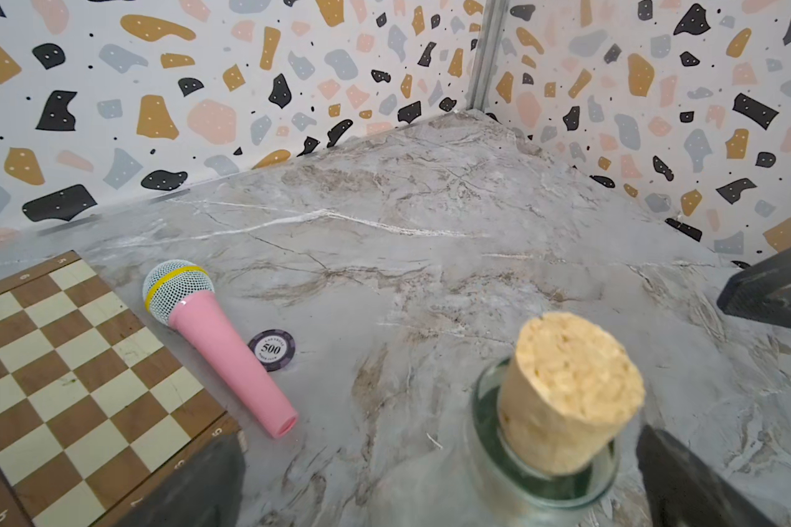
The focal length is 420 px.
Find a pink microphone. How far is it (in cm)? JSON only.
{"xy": [180, 292], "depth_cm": 34.0}
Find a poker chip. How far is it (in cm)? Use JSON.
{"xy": [271, 344], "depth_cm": 36.7}
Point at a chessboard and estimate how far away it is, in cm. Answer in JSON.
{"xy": [59, 409], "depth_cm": 27.6}
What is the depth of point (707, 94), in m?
0.588
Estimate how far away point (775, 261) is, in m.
0.148
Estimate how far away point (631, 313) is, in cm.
47.6
